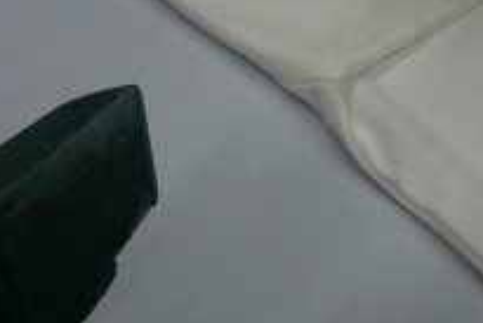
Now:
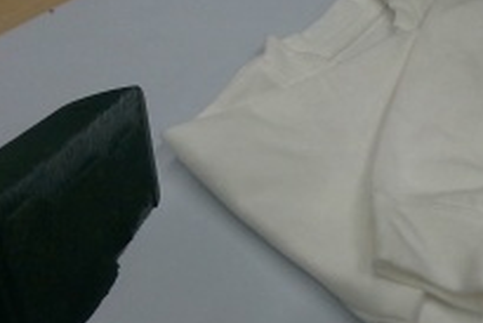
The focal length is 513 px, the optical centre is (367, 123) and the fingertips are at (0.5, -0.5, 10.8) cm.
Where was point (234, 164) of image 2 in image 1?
out of view
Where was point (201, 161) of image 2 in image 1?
out of view
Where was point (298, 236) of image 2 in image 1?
[235, 26]
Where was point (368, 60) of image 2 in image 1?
out of view
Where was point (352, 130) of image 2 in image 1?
out of view
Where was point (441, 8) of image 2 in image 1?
out of view
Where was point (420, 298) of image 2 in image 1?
[350, 70]
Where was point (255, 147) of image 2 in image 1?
out of view
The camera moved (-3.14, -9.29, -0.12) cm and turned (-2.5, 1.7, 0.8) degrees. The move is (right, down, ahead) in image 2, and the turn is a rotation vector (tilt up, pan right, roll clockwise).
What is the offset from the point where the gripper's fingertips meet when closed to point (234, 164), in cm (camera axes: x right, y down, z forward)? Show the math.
In image 1: out of view, so can't triangulate
Depth ≈ 21.9 cm
Right of the camera = (x - centre x) × depth / focal length = (234 - 367) × 21.9 / 513 = -5.7 cm
Down from the camera = (y - centre y) × depth / focal length = (164 - 123) × 21.9 / 513 = 1.8 cm
From the fingertips = (right, down, depth) - fingertips = (-5.7, 1.8, 21.9) - (0.5, -0.5, 10.8) = (-6.2, 2.3, 11.1) cm
Between the fingers? no
